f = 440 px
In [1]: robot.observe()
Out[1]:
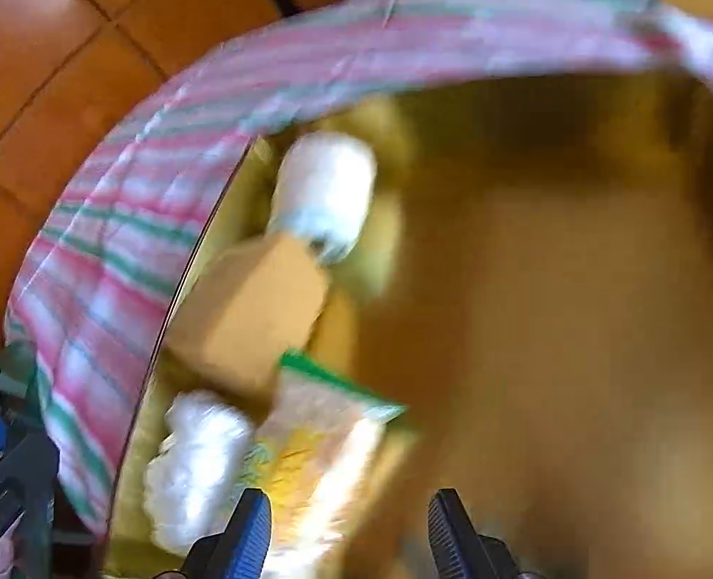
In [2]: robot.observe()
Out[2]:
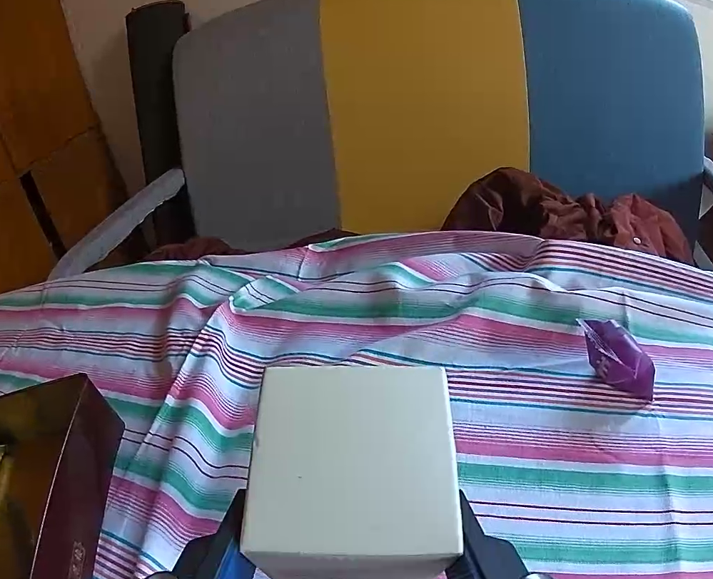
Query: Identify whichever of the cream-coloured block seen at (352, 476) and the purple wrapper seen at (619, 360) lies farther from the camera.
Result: the purple wrapper
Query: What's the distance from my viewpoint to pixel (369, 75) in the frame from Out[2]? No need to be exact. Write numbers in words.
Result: seven hundred seventy-nine millimetres
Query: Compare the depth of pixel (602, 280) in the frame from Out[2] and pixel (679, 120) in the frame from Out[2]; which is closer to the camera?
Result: pixel (602, 280) in the frame from Out[2]
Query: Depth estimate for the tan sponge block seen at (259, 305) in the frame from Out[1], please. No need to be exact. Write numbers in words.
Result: two hundred one millimetres
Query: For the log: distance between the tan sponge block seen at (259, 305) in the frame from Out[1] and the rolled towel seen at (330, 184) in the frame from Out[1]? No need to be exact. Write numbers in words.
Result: eighty-one millimetres
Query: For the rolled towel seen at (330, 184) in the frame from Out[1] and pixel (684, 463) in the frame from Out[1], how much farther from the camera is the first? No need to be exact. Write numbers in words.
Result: one hundred sixteen millimetres
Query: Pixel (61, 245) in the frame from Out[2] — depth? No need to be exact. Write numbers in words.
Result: one thousand one hundred three millimetres
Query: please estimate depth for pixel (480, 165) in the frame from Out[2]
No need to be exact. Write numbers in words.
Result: seven hundred ninety-one millimetres
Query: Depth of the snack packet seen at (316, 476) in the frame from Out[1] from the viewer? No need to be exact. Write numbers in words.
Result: one hundred fifty-six millimetres
